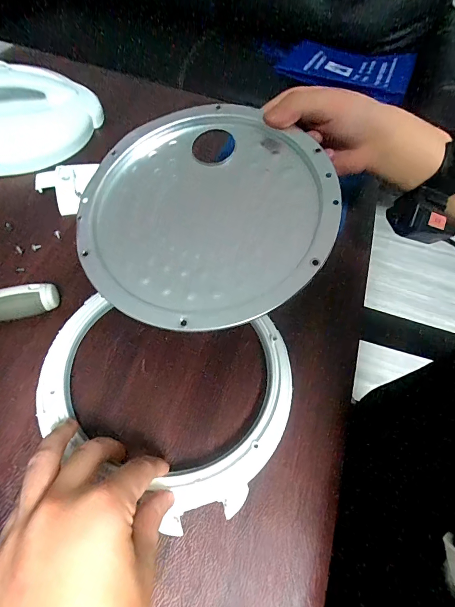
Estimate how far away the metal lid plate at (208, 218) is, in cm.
25.1
